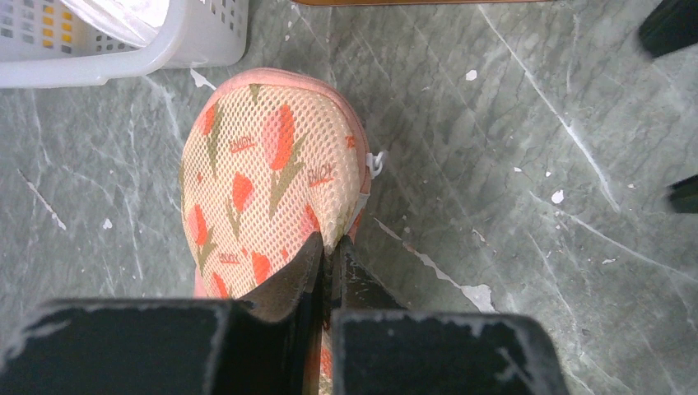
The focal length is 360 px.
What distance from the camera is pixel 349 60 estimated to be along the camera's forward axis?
10.28 inches

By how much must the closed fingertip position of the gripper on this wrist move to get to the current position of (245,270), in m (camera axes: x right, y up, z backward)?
(-0.049, -0.020, -0.041)

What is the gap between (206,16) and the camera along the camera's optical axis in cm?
22.1

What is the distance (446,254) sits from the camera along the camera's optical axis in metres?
0.241

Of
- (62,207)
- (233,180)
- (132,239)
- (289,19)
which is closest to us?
(233,180)

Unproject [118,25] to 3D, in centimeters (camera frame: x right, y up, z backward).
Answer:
(-19.2, 14.6, -29.4)

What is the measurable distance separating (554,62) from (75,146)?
441 mm

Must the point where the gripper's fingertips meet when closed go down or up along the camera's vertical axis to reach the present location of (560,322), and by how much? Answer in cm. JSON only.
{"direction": "down", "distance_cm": 5.9}

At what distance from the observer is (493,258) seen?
23.1cm

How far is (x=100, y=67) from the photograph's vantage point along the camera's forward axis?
205mm

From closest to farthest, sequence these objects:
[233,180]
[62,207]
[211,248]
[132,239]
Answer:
[233,180] < [211,248] < [132,239] < [62,207]

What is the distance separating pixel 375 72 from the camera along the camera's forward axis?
0.835 feet

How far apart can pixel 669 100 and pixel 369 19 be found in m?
0.189

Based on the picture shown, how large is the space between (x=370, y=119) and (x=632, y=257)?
183mm

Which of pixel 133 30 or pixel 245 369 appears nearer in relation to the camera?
pixel 245 369

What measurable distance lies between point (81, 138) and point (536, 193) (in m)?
0.424

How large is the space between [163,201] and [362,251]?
197 millimetres

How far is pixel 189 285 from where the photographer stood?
0.320m

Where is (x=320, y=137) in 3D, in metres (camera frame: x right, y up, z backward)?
(-0.011, 0.025, -0.142)

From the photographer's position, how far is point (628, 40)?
0.202 meters

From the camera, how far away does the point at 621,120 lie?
20.4cm

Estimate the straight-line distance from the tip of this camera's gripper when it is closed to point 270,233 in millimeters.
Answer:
40

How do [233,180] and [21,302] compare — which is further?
[21,302]

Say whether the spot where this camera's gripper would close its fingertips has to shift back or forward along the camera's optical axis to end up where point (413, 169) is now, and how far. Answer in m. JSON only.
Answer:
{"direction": "forward", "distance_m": 0.098}

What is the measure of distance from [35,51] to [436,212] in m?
0.377

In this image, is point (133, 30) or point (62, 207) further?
point (62, 207)

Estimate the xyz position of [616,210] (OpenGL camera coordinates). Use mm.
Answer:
(158, -6, -206)
